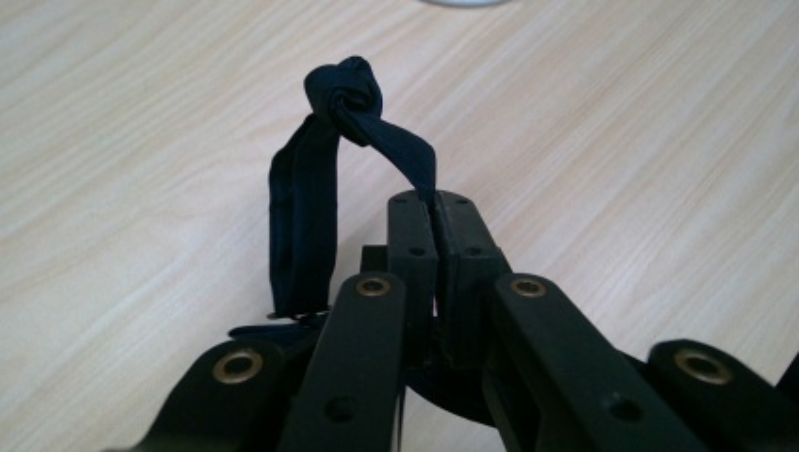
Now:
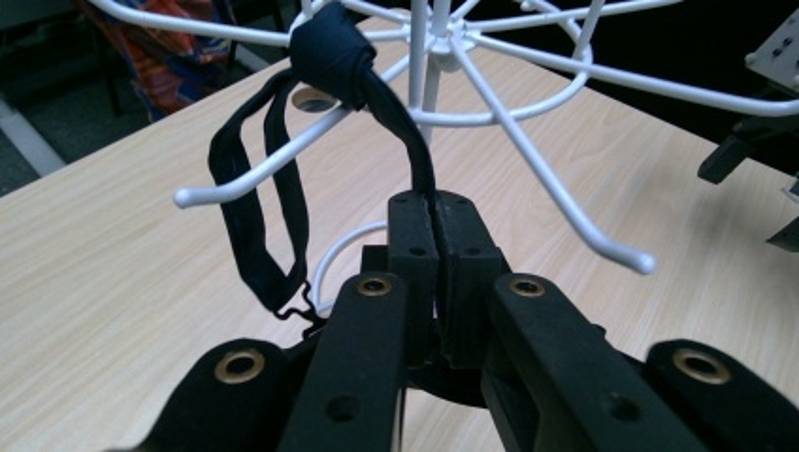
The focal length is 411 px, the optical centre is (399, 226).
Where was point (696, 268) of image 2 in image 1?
out of view
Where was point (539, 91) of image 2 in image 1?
out of view
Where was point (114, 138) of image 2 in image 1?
out of view
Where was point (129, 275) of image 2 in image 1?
out of view
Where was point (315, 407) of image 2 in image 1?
on the gripper
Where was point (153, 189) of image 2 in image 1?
out of view
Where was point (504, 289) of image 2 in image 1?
on the gripper
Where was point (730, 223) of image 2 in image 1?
out of view
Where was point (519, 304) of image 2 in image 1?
on the gripper
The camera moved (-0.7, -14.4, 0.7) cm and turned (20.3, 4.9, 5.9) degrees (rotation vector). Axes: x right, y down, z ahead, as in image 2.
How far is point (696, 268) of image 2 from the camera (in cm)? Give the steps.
Same point in image 1: out of view, so can't triangulate
Depth ≈ 34.0 cm
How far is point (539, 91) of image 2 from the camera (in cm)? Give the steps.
Same point in image 1: out of view, so can't triangulate
Depth ≈ 48.9 cm
